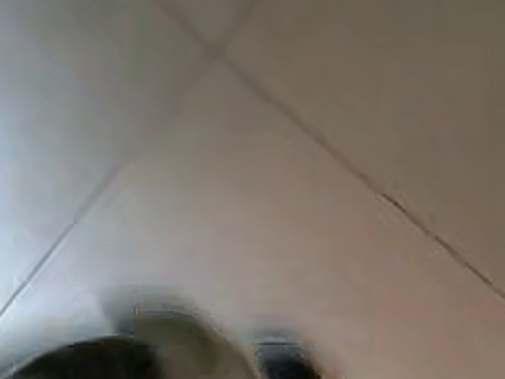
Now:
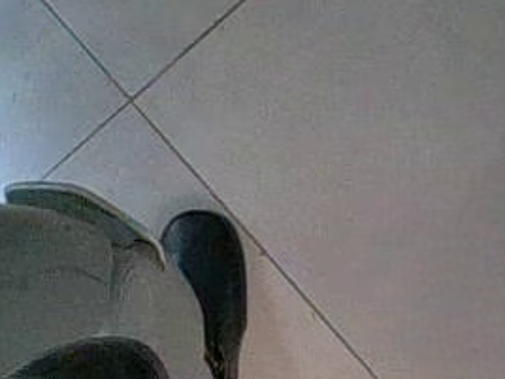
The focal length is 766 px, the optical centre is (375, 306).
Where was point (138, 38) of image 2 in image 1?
out of view
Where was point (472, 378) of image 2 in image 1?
out of view
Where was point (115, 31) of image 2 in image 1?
out of view
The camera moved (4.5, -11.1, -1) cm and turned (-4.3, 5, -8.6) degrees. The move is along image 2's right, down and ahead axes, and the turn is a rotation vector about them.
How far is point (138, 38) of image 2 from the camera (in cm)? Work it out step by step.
Match in image 1: out of view, so can't triangulate
Depth ≈ 59.2 cm
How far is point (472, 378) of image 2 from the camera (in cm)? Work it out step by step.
Match in image 1: out of view, so can't triangulate
Depth ≈ 63.9 cm
